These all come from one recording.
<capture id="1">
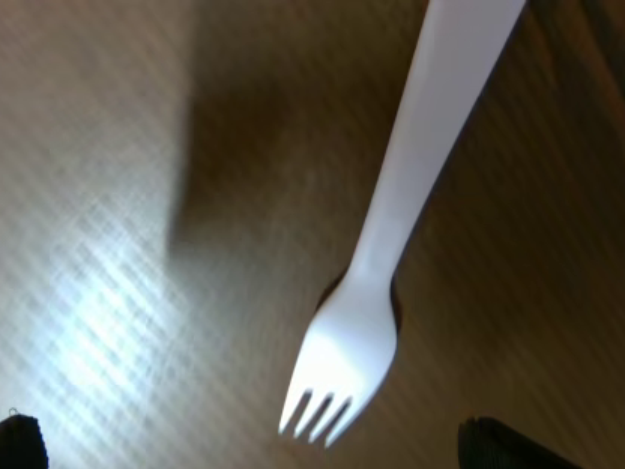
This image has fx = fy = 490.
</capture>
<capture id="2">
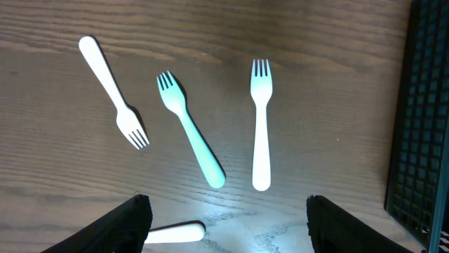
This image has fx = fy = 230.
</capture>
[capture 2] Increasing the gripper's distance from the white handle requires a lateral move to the right.
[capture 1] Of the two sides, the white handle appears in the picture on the right.
